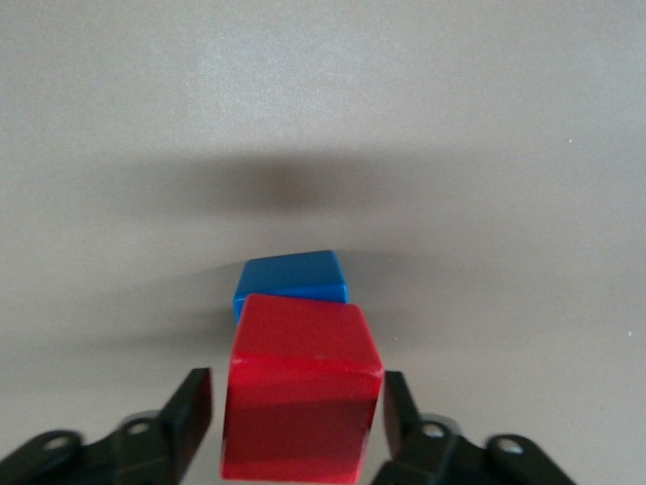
### is the point at x=541, y=363 behind the red block at x=300, y=390 depth-wise
Answer yes or no.
Yes.

### How far is the red block at x=300, y=390 located from the blue cube at x=292, y=281?
About 6.2 cm.

### please estimate depth for the blue cube at x=292, y=281
About 18.1 cm.

